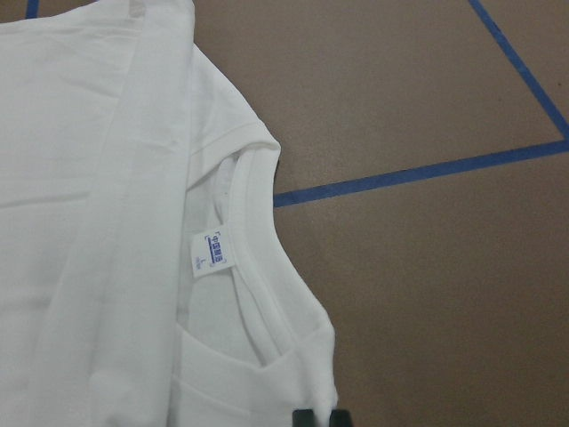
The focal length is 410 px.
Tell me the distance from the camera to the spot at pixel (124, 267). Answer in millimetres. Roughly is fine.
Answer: 241
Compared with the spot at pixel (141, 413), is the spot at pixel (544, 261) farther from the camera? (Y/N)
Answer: Y.
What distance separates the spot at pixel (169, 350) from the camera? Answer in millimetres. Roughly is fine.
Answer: 218
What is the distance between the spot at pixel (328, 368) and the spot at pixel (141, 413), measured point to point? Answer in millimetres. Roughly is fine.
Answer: 95
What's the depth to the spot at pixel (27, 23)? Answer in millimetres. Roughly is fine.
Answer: 362
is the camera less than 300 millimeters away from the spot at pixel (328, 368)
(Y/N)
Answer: Y.
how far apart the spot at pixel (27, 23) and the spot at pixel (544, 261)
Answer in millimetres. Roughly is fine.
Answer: 449
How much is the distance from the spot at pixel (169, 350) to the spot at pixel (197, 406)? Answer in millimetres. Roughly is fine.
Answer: 32
